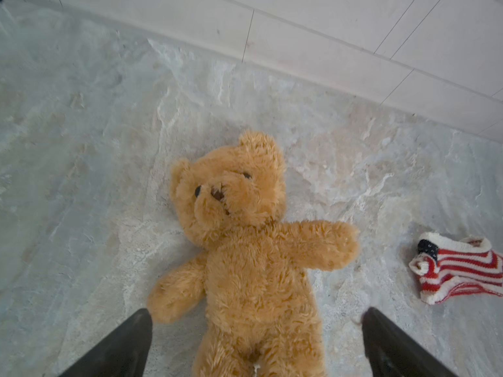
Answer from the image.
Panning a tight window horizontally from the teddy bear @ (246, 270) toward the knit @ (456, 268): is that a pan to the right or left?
right
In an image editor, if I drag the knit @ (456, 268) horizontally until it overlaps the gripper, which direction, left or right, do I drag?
left
